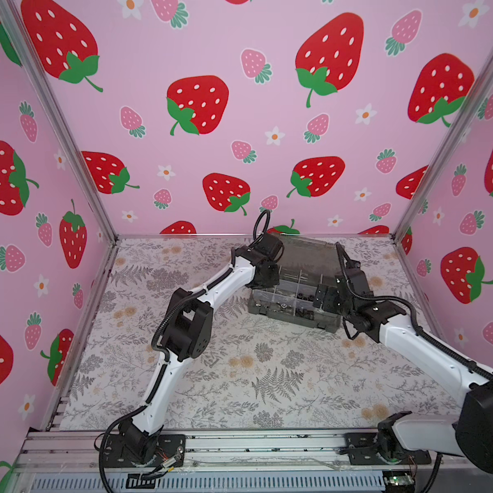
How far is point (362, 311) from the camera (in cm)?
62.0
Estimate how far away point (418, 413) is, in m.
0.814
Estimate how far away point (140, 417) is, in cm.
64.7
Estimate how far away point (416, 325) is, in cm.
54.9
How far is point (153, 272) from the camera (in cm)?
111.7
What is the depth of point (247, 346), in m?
0.935
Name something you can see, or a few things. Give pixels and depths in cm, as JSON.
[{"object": "aluminium base rail frame", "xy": [259, 461], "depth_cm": 74.4}]
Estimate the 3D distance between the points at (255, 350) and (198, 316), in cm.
40.0
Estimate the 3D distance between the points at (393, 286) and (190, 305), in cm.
79.9
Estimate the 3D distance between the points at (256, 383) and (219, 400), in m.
0.115
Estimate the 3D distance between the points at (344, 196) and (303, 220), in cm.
17.7
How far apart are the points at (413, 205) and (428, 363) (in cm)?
82.3
